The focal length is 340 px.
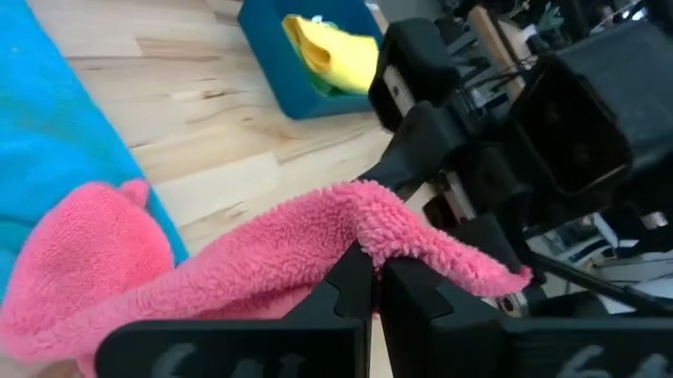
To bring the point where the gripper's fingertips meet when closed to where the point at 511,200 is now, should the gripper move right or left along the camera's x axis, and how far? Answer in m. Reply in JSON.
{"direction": "right", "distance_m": 0.064}

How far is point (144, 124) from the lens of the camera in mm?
314

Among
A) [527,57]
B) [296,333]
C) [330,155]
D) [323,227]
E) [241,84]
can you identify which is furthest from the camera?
[527,57]

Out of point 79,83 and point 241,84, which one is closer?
point 79,83

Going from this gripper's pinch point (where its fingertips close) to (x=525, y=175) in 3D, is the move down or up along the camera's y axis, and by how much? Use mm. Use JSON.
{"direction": "up", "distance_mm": 27}

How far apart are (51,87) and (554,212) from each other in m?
0.346

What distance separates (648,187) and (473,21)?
79.15 inches

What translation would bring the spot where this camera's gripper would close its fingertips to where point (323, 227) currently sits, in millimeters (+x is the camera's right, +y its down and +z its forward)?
(-15, -8, 4)

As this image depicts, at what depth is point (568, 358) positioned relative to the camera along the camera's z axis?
0.036 m

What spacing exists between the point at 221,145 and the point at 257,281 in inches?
11.13

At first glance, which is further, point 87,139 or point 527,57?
point 527,57

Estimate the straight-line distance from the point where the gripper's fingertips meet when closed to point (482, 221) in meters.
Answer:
0.066

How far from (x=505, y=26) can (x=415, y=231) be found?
6.872ft

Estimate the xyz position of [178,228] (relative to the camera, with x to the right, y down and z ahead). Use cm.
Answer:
(-14.3, 3.2, 30.0)

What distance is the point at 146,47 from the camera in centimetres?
34.5

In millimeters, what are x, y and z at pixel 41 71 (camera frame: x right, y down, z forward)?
(-227, -92, 257)

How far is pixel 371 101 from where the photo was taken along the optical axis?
21.0 centimetres

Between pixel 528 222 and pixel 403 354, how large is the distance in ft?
0.360

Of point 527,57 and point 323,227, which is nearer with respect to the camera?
point 323,227

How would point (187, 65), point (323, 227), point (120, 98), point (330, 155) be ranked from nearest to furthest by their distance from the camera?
point (323, 227) < point (120, 98) < point (187, 65) < point (330, 155)

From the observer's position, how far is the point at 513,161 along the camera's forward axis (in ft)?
0.500

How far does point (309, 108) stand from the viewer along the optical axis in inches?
17.14

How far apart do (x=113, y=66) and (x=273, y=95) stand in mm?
183

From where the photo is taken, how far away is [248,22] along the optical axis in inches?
17.34

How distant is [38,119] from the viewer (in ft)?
0.825

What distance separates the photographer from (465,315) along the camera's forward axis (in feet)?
0.192

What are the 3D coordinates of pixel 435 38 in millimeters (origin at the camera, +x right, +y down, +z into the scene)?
(49, -78, 171)
